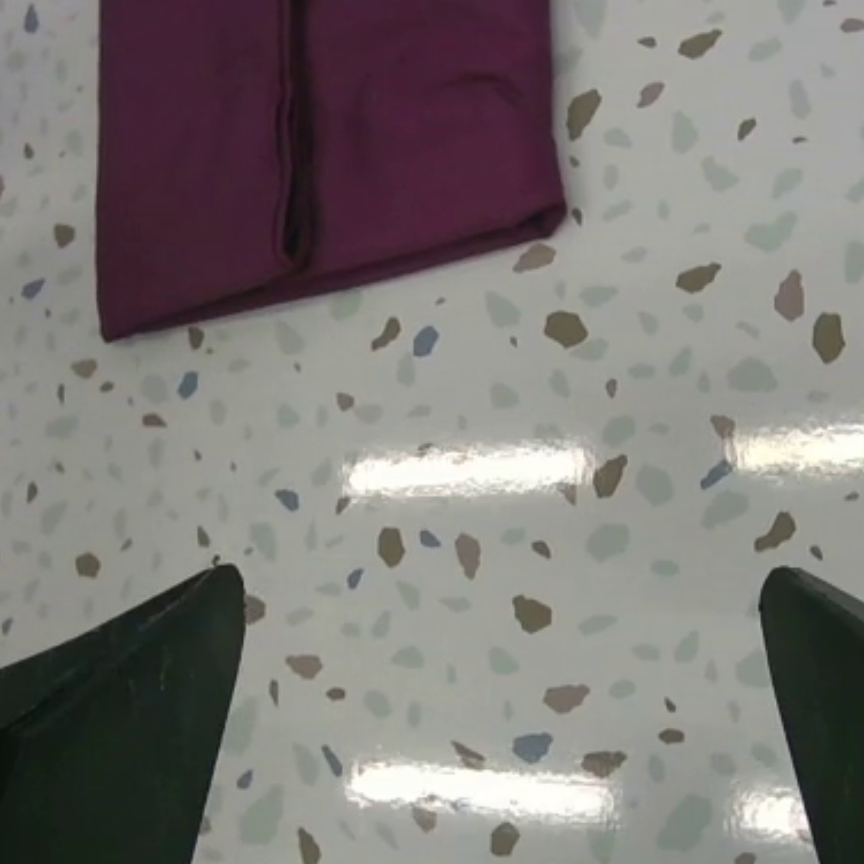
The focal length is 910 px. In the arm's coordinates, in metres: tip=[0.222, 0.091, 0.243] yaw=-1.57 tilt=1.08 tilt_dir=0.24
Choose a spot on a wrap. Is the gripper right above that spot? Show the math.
Wrap: pixel (318, 99)
Going straight down, the gripper lands at: (743, 610)
Gap right in the picture ~ -0.192 m
Gap up in the picture ~ 0.252 m
Picture right, in the arm's axes = (cos(yaw), sin(yaw)) = (cos(-1.57), sin(-1.57)) = (0.001, -1.000)
Picture up, in the arm's axes = (-sin(yaw), cos(yaw)) = (1.000, 0.001)
Move = gap right * picture right + gap up * picture up = -0.192 * (0.001, -1.000) + 0.252 * (1.000, 0.001) = (0.252, 0.192) m
Target = tip + move = (0.222, 0.091) + (0.252, 0.192) = (0.474, 0.283) m
Distance to move = sqrt(0.252**2 + 0.192**2) = 0.317 m
Lined up (within 0.02 m)? 0.317 >= 0.02, so no
